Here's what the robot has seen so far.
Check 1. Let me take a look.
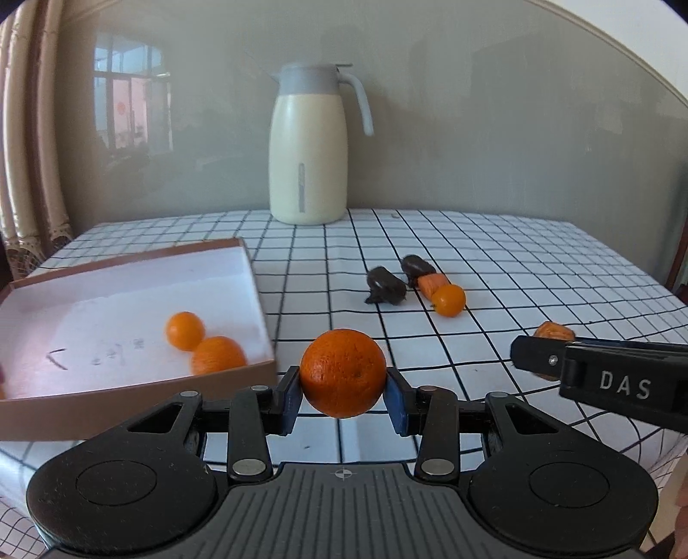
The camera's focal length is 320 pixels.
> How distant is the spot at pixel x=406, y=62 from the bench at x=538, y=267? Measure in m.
0.439
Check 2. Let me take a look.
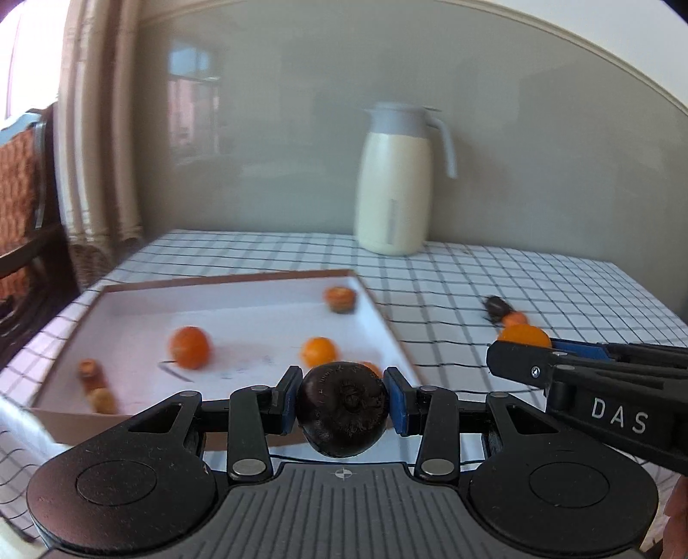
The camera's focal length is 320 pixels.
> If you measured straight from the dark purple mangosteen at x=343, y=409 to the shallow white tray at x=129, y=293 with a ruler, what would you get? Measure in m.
0.351
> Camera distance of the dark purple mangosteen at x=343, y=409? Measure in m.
0.117
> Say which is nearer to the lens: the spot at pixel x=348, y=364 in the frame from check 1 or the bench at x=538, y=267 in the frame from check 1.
spot at pixel x=348, y=364 in the frame from check 1
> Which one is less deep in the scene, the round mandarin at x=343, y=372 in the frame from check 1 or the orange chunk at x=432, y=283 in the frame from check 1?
round mandarin
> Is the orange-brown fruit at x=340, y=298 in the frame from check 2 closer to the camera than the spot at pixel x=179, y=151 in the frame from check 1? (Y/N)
Y
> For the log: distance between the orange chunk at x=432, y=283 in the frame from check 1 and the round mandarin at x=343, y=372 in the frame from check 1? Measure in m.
0.211
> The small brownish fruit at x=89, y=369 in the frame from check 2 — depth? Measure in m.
0.225
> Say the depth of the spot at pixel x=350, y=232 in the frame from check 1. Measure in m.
0.493
